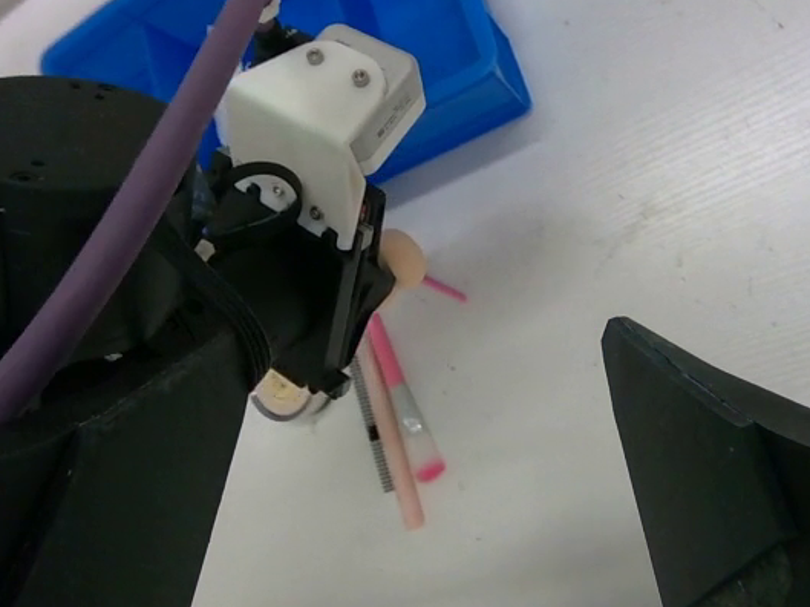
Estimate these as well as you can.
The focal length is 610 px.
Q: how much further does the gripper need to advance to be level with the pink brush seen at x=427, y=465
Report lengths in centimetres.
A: 6.8
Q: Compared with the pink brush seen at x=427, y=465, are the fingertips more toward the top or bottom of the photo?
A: top
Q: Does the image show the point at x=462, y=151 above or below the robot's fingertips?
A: above
